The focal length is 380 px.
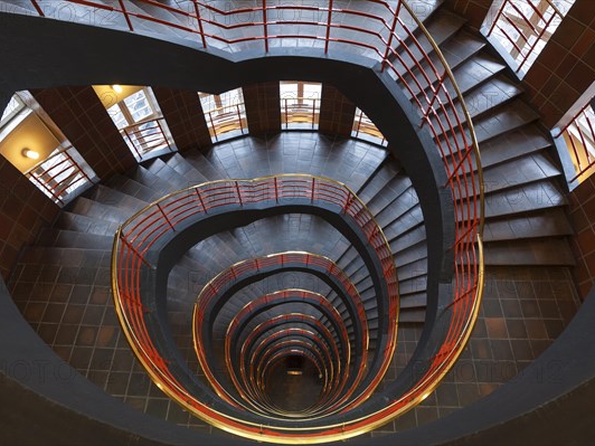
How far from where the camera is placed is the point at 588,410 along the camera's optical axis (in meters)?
1.56

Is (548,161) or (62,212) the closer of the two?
(548,161)

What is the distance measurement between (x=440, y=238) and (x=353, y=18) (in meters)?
4.06

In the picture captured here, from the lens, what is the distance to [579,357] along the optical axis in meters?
1.84

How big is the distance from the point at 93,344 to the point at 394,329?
430cm

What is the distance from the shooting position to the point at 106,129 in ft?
26.2

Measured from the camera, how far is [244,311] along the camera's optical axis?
1030 centimetres

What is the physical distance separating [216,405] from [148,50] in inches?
160

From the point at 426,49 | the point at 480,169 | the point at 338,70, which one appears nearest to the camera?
the point at 480,169

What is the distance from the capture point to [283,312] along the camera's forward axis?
13.0 metres

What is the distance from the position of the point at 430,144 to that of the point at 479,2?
3.12 m

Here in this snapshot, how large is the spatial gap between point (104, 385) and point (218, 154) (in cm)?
645

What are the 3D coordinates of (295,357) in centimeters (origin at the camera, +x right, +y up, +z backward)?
(-8, -624, -1766)

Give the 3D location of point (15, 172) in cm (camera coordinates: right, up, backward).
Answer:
(-499, 89, -671)

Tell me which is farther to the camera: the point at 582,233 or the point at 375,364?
the point at 375,364

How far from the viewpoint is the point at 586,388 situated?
1574 millimetres

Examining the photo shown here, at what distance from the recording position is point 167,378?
12.3ft

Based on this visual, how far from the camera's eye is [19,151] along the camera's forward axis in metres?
6.75

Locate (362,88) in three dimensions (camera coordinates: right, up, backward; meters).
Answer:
(0.89, 1.82, -5.16)

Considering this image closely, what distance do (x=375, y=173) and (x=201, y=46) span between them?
5.73 metres

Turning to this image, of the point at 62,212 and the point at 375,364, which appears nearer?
the point at 375,364

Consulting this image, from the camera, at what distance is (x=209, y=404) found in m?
4.33

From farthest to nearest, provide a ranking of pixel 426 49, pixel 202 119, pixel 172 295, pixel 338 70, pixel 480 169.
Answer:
pixel 202 119 → pixel 172 295 → pixel 426 49 → pixel 338 70 → pixel 480 169
